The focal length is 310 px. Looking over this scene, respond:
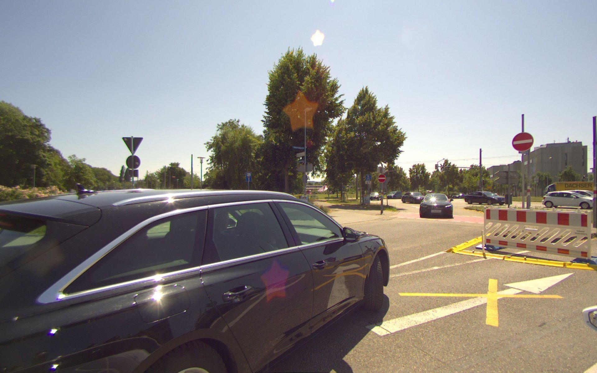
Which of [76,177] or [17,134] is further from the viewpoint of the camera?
[17,134]

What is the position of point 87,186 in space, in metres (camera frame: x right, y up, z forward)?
(-28.62, 0.37, 41.10)

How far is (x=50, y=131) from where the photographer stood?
66.8 m

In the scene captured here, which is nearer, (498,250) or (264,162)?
(498,250)

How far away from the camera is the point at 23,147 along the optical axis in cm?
6212

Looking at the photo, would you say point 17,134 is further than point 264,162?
Yes

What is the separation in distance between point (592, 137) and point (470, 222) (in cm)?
625

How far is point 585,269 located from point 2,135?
8646cm

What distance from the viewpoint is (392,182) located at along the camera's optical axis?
7930cm

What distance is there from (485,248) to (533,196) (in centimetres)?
2813

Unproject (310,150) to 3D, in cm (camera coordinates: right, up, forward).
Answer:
(80, 298, 2507)

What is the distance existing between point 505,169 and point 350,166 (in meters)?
13.0

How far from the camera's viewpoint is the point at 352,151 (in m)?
29.8

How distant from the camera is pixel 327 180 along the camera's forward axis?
206 ft

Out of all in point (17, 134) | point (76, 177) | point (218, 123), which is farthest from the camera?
point (17, 134)

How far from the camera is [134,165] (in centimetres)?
1346

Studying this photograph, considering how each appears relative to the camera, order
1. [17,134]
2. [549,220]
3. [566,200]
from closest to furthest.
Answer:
[549,220], [566,200], [17,134]

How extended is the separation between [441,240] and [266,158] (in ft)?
52.4

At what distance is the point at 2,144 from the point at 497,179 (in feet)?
263

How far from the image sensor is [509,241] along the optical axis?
7.85 metres

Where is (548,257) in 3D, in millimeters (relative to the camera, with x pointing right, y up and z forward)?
(5456, -1449, 6754)

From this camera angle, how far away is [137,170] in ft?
44.2

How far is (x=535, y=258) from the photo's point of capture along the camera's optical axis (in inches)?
268
